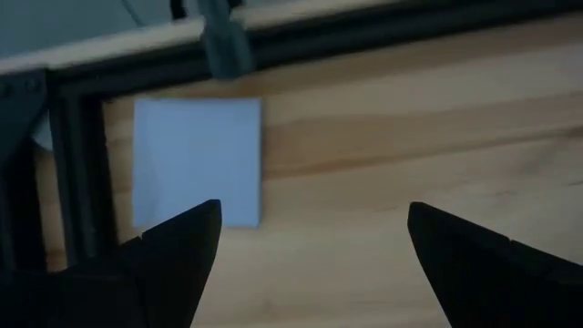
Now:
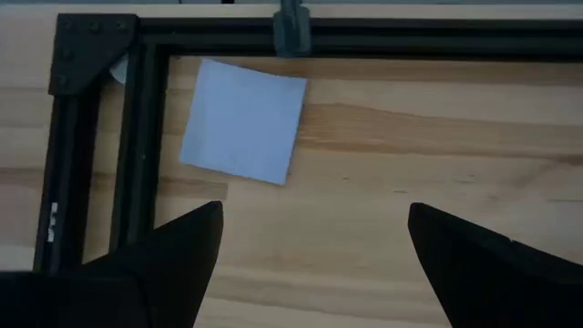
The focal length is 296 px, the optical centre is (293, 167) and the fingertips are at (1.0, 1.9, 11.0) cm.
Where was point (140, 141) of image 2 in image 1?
[84, 207]
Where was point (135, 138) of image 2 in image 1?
[77, 206]
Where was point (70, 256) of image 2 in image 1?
out of view
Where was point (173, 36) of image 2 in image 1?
[96, 82]
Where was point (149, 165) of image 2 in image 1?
[102, 233]
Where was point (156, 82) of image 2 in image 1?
[87, 138]
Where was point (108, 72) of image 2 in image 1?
[30, 138]
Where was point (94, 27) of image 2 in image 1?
[1, 91]
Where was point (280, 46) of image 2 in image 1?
[217, 70]
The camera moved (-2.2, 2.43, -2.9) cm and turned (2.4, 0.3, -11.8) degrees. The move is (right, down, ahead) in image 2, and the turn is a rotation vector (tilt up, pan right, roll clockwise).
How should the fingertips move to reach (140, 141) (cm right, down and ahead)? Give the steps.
Match in image 1: (84, 207)
Lens distortion: small
With the camera's turn undone = (84, 207) rotated by (-2.4, -0.3, 11.8) degrees = (76, 176)
Shift in x = 76 - 140 = -64 px
Pixels from centre = 76 - 293 = -217 px
Depth = (focal length · move right - pixels from centre · move ahead) / shift = (296 · (-2.2) - (-217) · (-2.9)) / (-64) = (-651.2 - 629.3) / (-64) = -1280.5 / (-64) = 20.0 cm
Right of the camera = (x - centre x) · depth / focal length = (140 - 293) · 20.0 / 296 = -10.3 cm
Down from the camera = (y - centre y) · depth / focal length = (141 - 167) · 20.0 / 296 = -1.8 cm
Offset = (right, down, depth) - fingertips = (-10.3, -1.8, 20.0) - (1.0, 1.9, 11.0) = (-11.3, -3.7, 9.0) cm
If I closed now, would that point be between the fingertips? no
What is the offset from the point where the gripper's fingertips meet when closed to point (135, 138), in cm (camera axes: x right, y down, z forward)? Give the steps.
Match in image 1: (77, 206)
Lens distortion: small
With the camera's turn undone = (77, 206) rotated by (-2.4, -0.3, 11.8) degrees = (69, 173)
Shift in x = 69 - 135 = -66 px
Pixels from centre = 69 - 293 = -224 px
Depth = (focal length · move right - pixels from centre · move ahead) / shift = (296 · (-2.2) - (-224) · (-2.9)) / (-66) = (-651.2 - 649.6) / (-66) = -1300.8 / (-66) = 19.7 cm
Right of the camera = (x - centre x) · depth / focal length = (135 - 293) · 19.7 / 296 = -10.5 cm
Down from the camera = (y - centre y) · depth / focal length = (138 - 167) · 19.7 / 296 = -1.9 cm
Offset = (right, down, depth) - fingertips = (-10.5, -1.9, 19.7) - (1.0, 1.9, 11.0) = (-11.5, -3.8, 8.7) cm
If I closed now, would that point be between the fingertips? no
